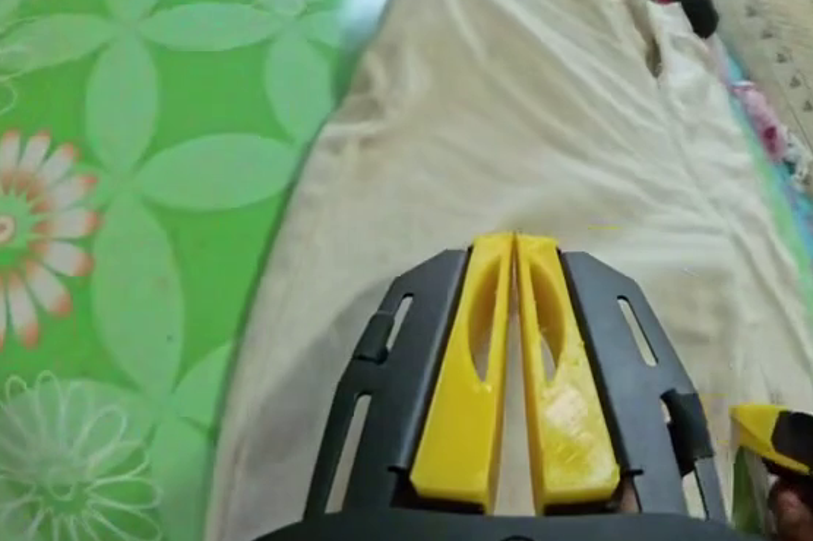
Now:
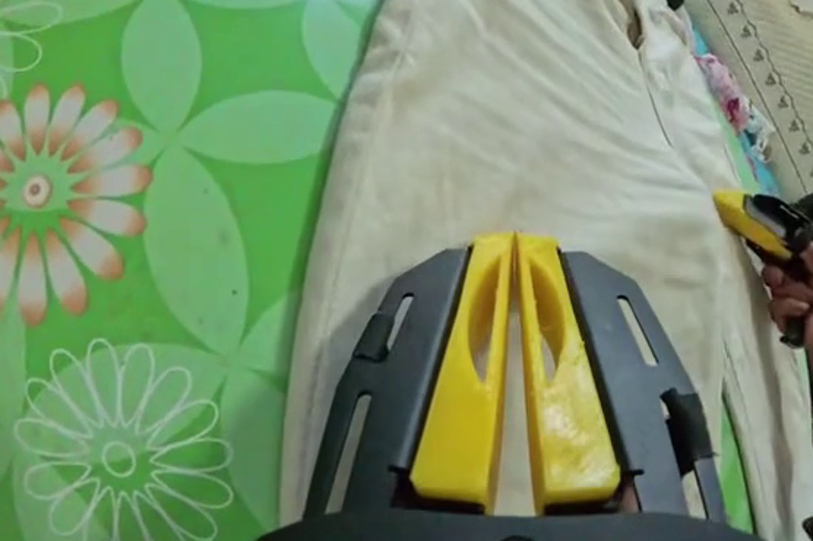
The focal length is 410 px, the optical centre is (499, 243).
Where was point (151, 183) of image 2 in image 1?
[101, 226]
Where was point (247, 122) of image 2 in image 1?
[199, 166]
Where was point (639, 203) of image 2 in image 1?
[644, 246]
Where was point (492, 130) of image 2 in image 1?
[468, 170]
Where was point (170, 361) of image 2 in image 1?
[107, 400]
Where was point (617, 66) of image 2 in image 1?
[632, 96]
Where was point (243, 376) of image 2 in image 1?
[173, 422]
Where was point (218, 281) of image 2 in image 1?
[156, 327]
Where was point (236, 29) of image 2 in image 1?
[199, 72]
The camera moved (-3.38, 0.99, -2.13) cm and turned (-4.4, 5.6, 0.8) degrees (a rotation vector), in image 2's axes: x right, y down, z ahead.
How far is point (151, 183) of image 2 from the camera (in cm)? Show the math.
Same point in image 1: (101, 226)
Lens distortion: too large to triangulate
Depth by eye ≈ 11.7 cm
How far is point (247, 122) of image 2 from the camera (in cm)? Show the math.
Same point in image 1: (199, 166)
Lens distortion: too large to triangulate
Depth by eye ≈ 14.9 cm
